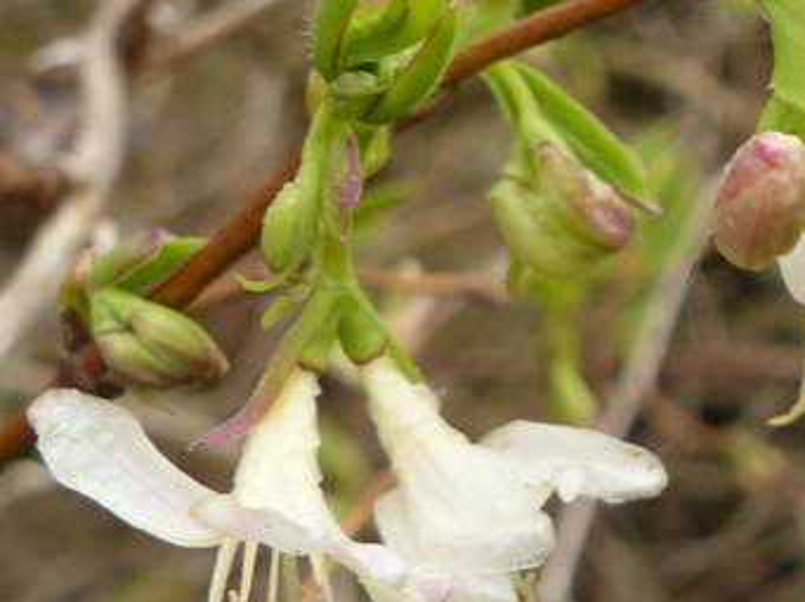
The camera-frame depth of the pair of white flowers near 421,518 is 0.087 m.
